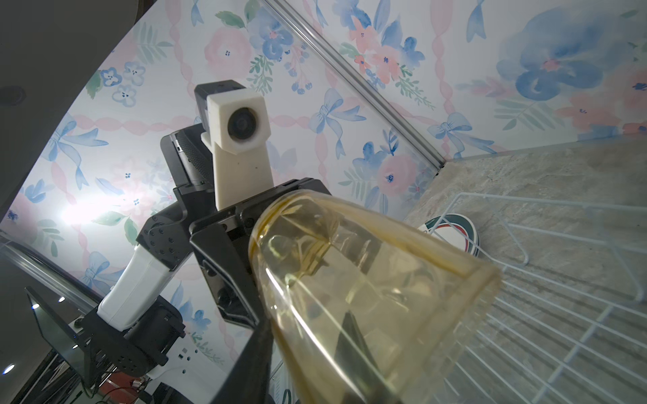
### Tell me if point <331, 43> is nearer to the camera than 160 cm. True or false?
true

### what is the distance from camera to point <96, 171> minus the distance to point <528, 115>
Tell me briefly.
Subtracting the depth of point <528, 115> from that of point <96, 171> gives 21.8 cm.

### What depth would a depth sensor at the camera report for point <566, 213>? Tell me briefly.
Measured from the camera, point <566, 213> is 33.3 cm away.

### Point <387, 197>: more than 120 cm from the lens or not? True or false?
false

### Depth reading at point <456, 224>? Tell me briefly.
The range from the camera to point <456, 224> is 46.6 cm.

